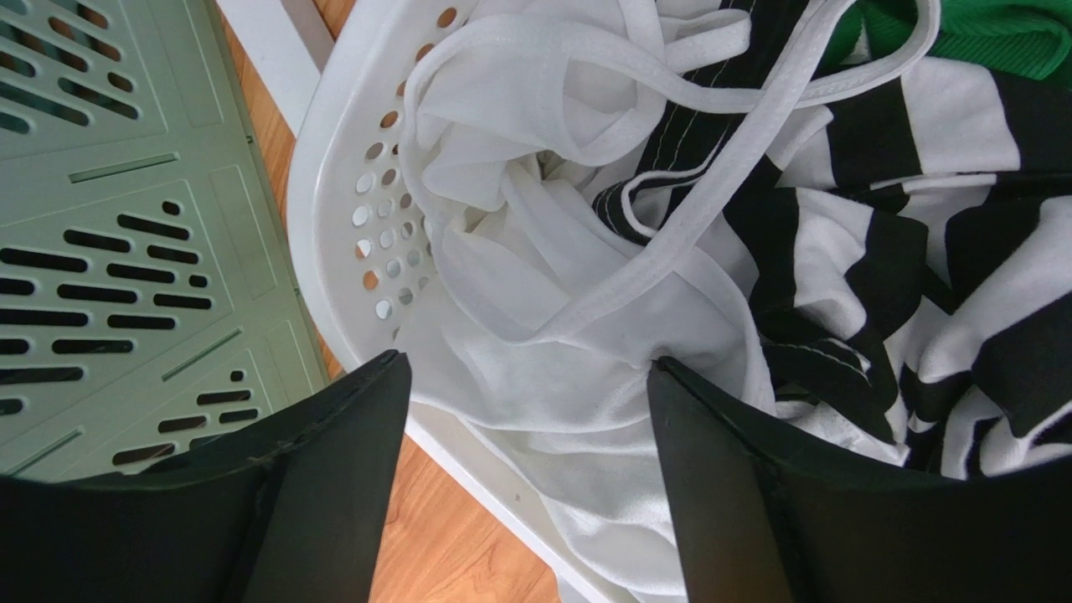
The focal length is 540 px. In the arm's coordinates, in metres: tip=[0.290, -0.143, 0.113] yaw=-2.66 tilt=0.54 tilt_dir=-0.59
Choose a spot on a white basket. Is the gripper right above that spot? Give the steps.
White basket: at (341, 213)
Where the gripper would land: (531, 353)
Error right in the image: about -0.069 m
Error up in the image: about 0.032 m
Image right, in the arm's axes = (cos(yaw), sin(yaw)) = (cos(-2.66), sin(-2.66)) = (-0.886, -0.463)
Image up, in the arm's axes = (-sin(yaw), cos(yaw)) = (0.463, -0.886)
Move = error right * image right + error up * image up = -0.069 * (-0.886, -0.463) + 0.032 * (0.463, -0.886) = (0.076, 0.004) m
Goal = tip + move = (0.290, -0.143) + (0.076, 0.004) = (0.366, -0.139) m
Distance to move = sqrt(0.076^2 + 0.004^2) = 0.076 m
Lined up (within 0.02 m)? 0.076 >= 0.02, so no
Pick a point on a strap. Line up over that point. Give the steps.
Strap: at (705, 95)
Where the gripper would land: (531, 353)
Error right in the image: about 0.041 m
Error up in the image: about 0.067 m
Image right, in the arm's axes = (cos(yaw), sin(yaw)) = (cos(-2.66), sin(-2.66)) = (-0.886, -0.463)
Image up, in the arm's axes = (-sin(yaw), cos(yaw)) = (0.463, -0.886)
Move = error right * image right + error up * image up = 0.041 * (-0.886, -0.463) + 0.067 * (0.463, -0.886) = (-0.005, -0.078) m
Goal = tip + move = (0.290, -0.143) + (-0.005, -0.078) = (0.285, -0.221) m
Distance to move = sqrt((-0.005)^2 + (-0.078)^2) = 0.078 m
Lined up before the move (within 0.02 m)? 0.078 >= 0.02, so no
